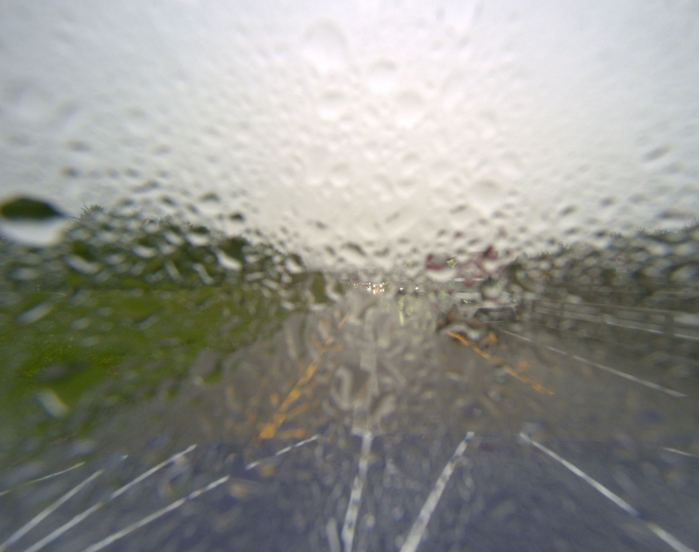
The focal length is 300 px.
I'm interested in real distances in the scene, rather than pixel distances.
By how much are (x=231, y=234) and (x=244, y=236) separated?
39.8ft

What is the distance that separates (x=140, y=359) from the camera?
7.85 metres

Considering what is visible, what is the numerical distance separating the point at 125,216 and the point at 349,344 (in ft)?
180

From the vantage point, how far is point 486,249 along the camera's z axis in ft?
81.6

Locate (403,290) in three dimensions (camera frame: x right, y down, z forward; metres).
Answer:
(5.29, 1.40, 27.84)

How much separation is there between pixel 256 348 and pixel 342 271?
9.55 meters

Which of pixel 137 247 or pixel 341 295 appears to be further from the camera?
pixel 137 247

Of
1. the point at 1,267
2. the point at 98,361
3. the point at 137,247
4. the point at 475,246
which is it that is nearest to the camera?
the point at 98,361

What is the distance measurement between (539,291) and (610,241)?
1456 inches

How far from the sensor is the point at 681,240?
3217 centimetres

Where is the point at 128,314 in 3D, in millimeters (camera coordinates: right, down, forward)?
(-10418, 1851, 14878)

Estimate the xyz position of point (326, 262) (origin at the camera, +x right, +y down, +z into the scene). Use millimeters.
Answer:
(-1204, -739, 16940)

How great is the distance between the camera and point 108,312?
47.3 feet

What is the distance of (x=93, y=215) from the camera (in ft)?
162

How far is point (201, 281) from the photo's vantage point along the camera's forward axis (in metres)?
54.2

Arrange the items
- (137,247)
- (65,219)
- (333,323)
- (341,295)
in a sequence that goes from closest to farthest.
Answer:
(333,323), (341,295), (137,247), (65,219)

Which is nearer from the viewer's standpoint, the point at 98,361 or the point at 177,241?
the point at 98,361

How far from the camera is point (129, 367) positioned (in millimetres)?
7283

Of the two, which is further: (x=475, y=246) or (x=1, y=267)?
(x=1, y=267)

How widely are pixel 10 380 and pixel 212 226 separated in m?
68.9

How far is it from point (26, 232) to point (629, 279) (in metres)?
93.8

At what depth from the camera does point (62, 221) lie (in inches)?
2109

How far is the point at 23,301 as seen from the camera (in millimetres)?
15509
